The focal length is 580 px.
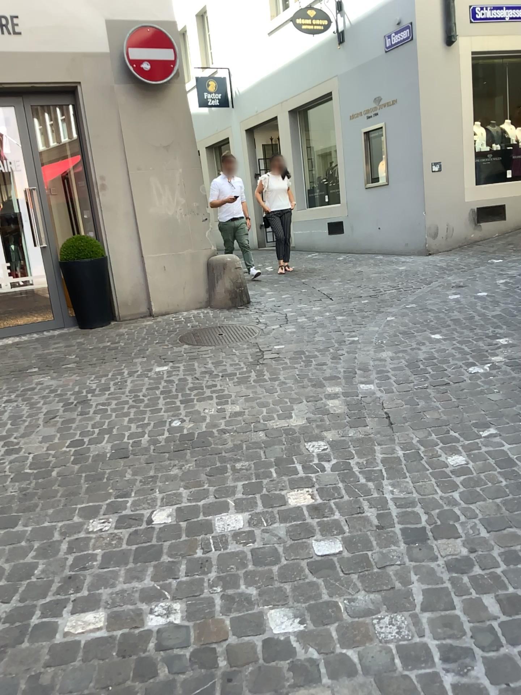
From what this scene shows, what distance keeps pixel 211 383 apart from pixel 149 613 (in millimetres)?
2071

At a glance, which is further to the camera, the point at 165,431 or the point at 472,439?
the point at 165,431

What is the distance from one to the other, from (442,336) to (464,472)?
77.3 inches

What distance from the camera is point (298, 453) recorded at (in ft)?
9.10

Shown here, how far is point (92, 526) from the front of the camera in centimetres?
232

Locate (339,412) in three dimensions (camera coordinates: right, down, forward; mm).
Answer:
(427, 370, 3180)

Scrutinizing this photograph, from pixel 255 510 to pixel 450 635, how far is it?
914mm

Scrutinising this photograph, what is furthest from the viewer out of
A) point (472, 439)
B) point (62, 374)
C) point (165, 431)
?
point (62, 374)

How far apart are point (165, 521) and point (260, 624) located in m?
0.71

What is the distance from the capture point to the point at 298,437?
9.64 ft

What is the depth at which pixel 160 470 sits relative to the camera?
8.97 ft

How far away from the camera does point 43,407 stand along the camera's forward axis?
3.65m

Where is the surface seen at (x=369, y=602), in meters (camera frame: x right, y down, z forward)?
(0.33, 0.79, 1.78)

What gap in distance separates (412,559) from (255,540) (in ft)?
1.86

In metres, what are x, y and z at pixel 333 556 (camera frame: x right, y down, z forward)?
(0.25, 0.73, 2.01)

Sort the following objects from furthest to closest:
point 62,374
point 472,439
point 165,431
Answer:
point 62,374 → point 165,431 → point 472,439

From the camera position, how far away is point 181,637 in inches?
67.3

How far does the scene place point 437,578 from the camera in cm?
185

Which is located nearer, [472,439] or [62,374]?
[472,439]

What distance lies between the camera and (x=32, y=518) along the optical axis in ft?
7.93

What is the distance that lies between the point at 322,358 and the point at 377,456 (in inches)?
58.2

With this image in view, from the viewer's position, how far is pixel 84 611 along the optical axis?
6.10 feet
